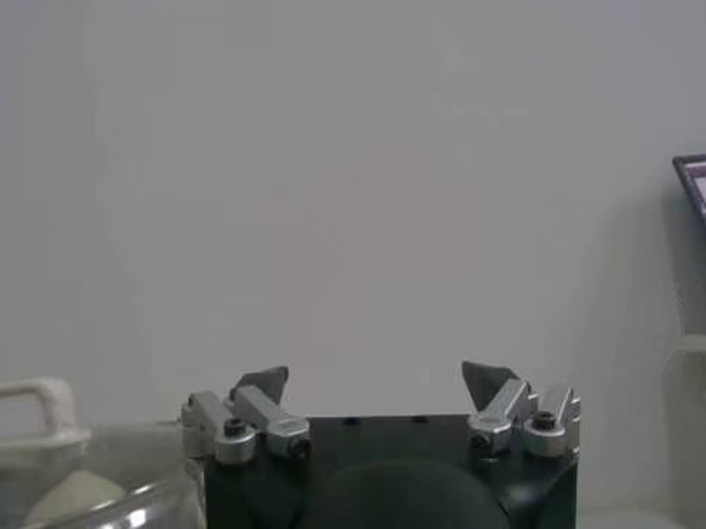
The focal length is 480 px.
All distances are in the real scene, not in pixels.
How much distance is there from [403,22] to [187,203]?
41.5 centimetres

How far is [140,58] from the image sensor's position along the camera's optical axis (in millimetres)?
681

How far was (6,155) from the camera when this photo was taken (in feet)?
2.154

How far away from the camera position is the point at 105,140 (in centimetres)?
66.7

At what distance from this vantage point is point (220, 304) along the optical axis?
2.148ft

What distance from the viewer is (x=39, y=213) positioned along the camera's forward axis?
25.66 inches

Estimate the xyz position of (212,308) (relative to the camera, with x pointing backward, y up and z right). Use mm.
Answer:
(-653, -60, -193)

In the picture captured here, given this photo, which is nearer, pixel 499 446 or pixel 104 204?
pixel 499 446

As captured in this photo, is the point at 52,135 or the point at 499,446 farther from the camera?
the point at 52,135

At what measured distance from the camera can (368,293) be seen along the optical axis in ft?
2.187

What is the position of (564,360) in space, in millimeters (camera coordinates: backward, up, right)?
(-672, -138, 306)

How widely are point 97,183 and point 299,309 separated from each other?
33.0cm

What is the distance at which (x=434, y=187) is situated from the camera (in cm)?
68.7

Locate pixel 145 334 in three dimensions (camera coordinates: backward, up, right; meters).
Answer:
(-0.645, -0.095, -0.280)

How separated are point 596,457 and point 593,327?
186 millimetres

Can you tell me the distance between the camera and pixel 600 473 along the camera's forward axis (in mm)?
658

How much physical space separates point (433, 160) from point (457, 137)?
5.2cm

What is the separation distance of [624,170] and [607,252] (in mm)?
130

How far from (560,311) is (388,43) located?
0.467 metres

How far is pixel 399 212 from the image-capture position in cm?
68.1

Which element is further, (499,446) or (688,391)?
(688,391)
